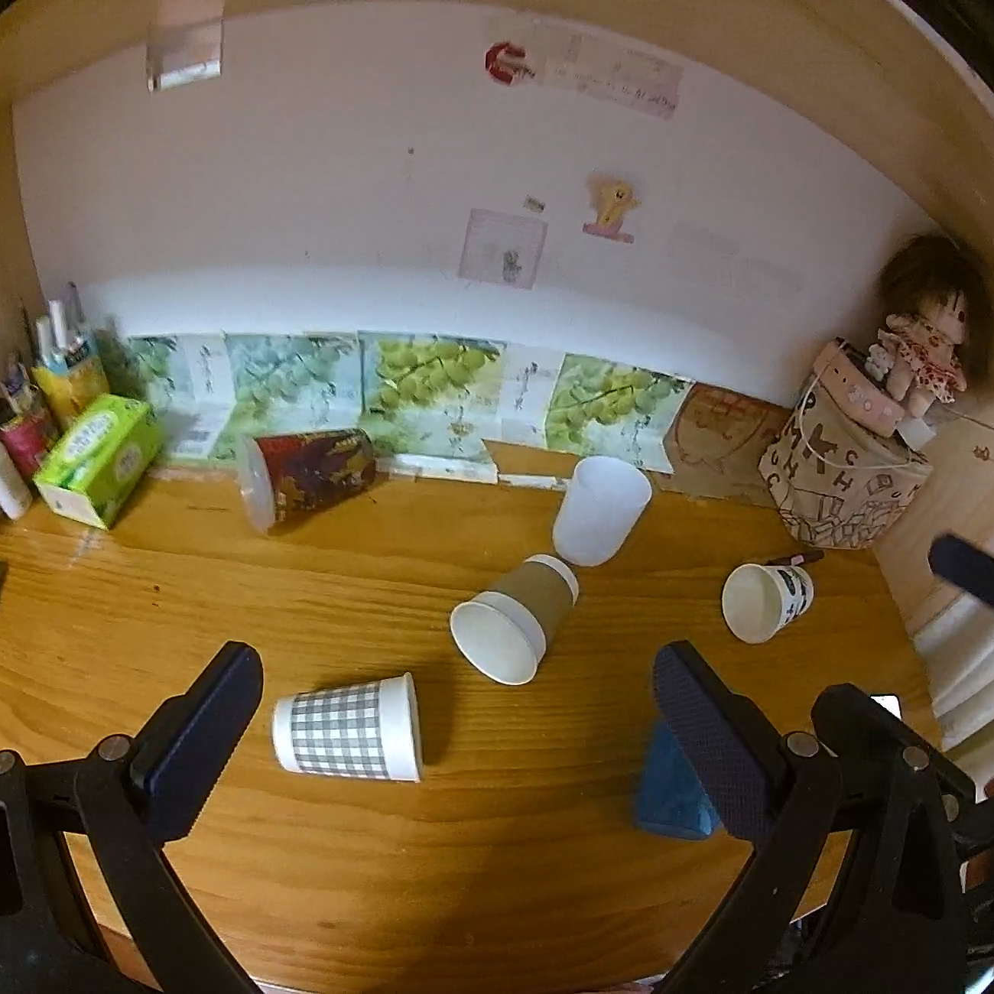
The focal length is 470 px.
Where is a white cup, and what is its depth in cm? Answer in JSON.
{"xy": [599, 510], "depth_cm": 35.8}
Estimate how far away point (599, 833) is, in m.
0.26
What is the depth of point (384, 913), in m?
0.21
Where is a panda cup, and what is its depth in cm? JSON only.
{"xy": [766, 601], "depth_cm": 34.4}
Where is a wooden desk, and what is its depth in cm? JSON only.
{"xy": [145, 612], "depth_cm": 33.0}
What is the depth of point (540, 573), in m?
0.34
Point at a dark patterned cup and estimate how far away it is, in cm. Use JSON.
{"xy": [306, 477], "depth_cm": 37.1}
